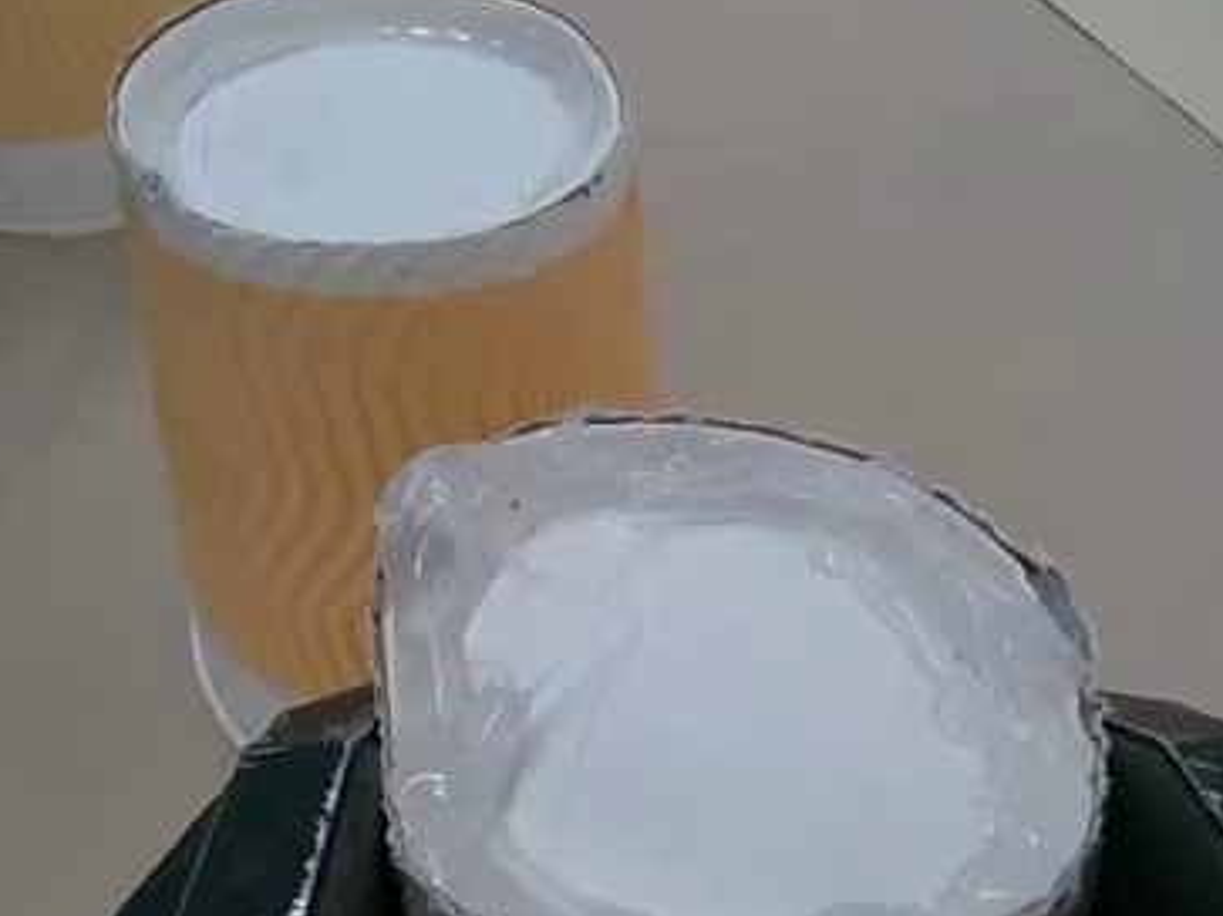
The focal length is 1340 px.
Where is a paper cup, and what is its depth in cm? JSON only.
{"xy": [385, 223], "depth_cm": 14.0}
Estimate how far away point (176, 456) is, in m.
0.168
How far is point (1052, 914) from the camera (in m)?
0.074
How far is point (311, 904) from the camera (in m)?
0.068
